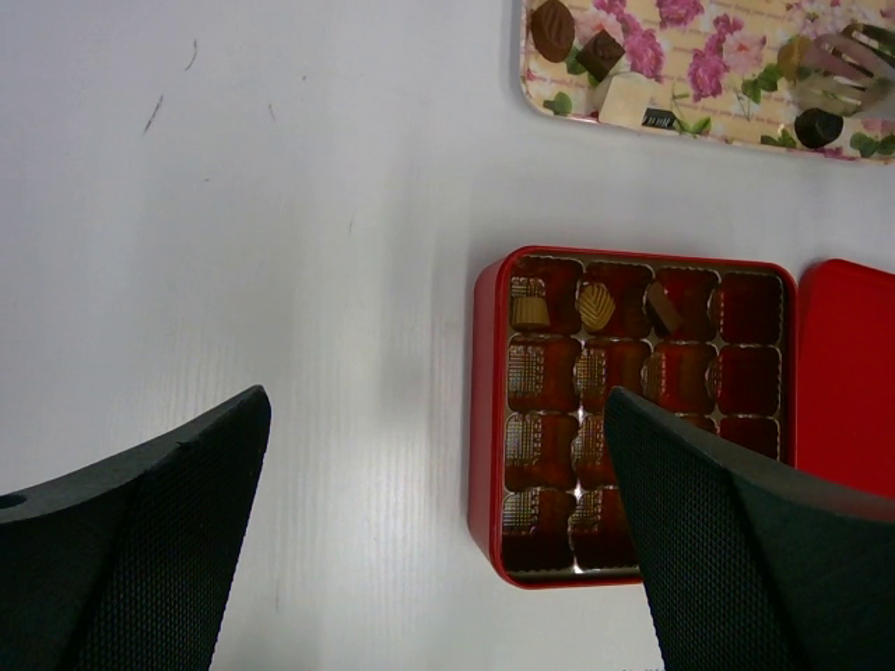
For alignment with the floral tray located at (706, 55), would you move the gripper left or right?
=> right
Forward gap along the gripper's pointing direction between gripper tips and the red box located at (722, 371) in cm? A rough figure will do.
=> 11
Distance of the red lid located at (846, 341) from the lens in cm? A rough figure will do.
=> 39
Lateral offset, tool tip to the chocolate located at (551, 20) in cm? A rough figure will do. Positive means right.
=> 7
Distance the end effector must still advance to draw even with the floral tray located at (706, 55) in cm? A rough figure will do.
=> 30
